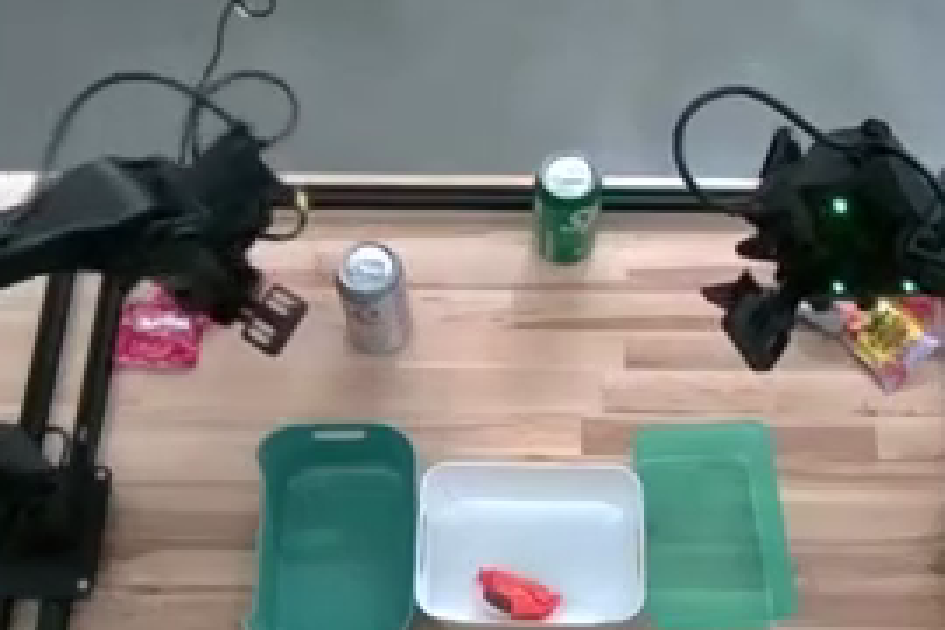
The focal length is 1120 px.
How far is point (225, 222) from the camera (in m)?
0.864
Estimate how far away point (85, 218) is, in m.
0.764
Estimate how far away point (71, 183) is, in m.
0.779
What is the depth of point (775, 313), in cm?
83.2
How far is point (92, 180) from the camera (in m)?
0.785
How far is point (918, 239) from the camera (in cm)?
73.1
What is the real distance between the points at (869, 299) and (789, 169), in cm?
11.3
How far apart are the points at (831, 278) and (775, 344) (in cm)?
6.3
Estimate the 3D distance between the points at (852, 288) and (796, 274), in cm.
4.7
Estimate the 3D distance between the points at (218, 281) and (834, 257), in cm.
49.5
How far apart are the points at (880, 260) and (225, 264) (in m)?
0.523
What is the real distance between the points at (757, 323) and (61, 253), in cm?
49.6
